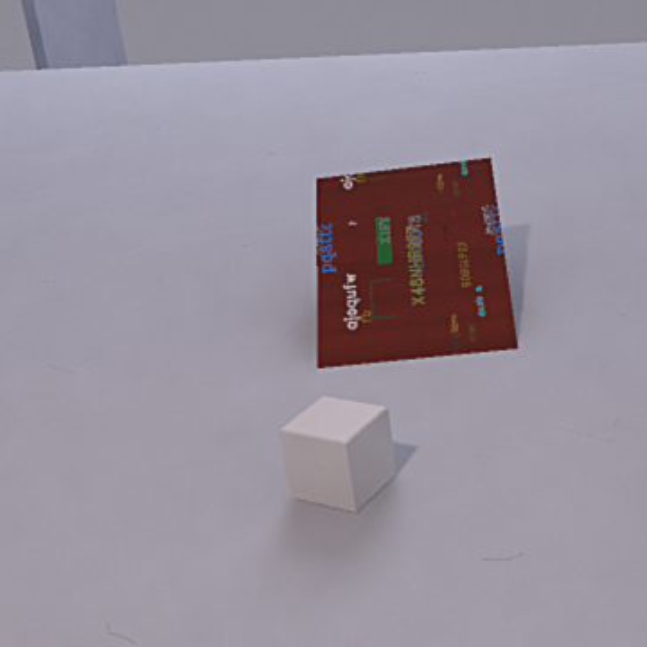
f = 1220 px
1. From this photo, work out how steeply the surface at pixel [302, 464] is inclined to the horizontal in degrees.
90 degrees
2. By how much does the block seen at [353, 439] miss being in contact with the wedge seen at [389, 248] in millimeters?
63 millimeters
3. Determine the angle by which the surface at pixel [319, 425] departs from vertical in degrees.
90 degrees
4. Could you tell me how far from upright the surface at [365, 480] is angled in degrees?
0 degrees
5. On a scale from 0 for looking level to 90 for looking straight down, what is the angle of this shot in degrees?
22 degrees
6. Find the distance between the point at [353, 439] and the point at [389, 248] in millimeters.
133 millimeters
